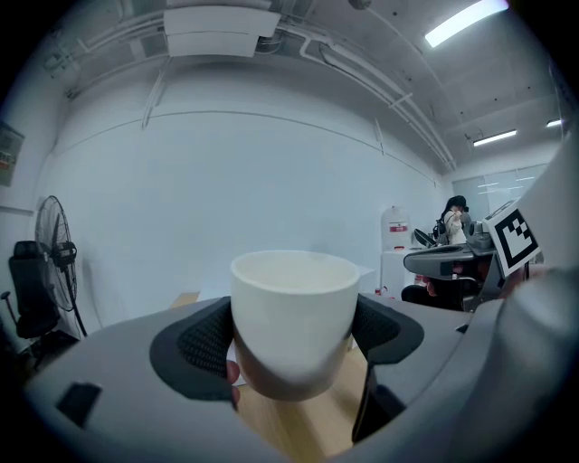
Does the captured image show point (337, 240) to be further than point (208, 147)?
Yes

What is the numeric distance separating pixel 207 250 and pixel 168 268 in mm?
299

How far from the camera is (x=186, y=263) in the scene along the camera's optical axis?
0.744 meters

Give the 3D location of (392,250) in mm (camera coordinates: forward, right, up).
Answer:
(1289, 1113, -212)

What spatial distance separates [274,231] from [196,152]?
0.789m

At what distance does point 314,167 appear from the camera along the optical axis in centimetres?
108.5

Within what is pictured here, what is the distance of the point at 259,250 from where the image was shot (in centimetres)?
91.7

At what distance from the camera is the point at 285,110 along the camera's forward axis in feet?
3.290

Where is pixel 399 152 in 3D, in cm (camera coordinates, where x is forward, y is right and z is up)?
(168.8, 176.7, 127.7)

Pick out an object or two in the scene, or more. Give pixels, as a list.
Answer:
- white cup (294,316)

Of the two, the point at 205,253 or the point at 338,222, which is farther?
the point at 338,222

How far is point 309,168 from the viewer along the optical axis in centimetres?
107.0

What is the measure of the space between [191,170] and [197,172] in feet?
0.157

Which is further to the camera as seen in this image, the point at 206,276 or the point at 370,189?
the point at 370,189

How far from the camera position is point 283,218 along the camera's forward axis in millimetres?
985

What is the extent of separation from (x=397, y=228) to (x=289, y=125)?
145.3 cm

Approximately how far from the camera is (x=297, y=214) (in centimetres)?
102.3

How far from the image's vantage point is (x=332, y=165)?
1154 millimetres
